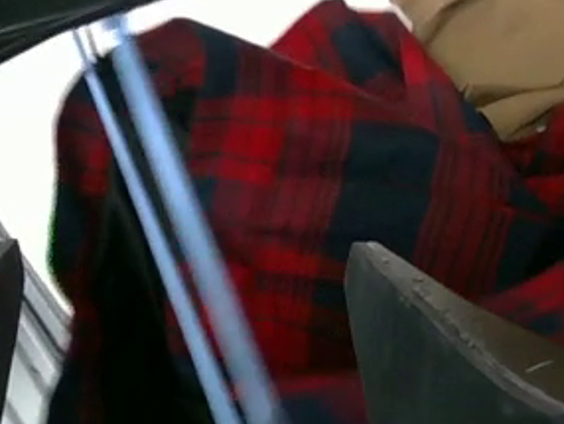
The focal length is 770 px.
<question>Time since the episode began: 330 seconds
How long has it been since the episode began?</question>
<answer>330 seconds</answer>
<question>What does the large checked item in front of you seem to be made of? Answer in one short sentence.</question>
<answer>It seems to be made of woven fabric.</answer>
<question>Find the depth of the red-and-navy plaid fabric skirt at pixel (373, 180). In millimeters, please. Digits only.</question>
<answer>340</answer>
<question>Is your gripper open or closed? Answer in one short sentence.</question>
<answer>My gripper looks open, with its fingers spread apart.</answer>
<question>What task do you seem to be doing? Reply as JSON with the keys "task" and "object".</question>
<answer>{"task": "handling clothing or fabric", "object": "plaid cloth"}</answer>
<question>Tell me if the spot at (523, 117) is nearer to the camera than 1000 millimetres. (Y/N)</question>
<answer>Y</answer>
